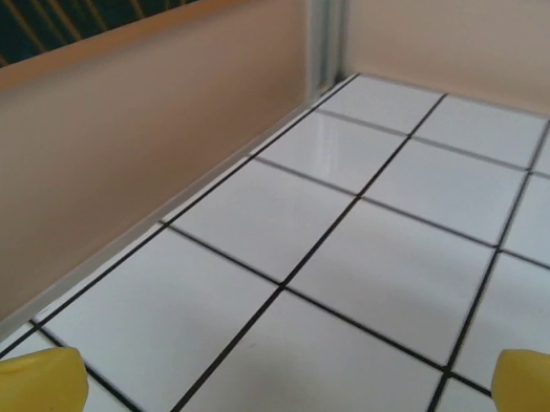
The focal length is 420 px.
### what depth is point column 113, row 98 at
294 mm, roughly.

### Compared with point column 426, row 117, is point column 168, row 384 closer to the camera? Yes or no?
Yes

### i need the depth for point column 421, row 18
Looks like 432 mm.

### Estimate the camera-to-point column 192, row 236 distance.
That's 286 mm.

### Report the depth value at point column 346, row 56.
It's roughly 501 mm from the lens.

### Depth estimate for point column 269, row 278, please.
It's 255 mm away.

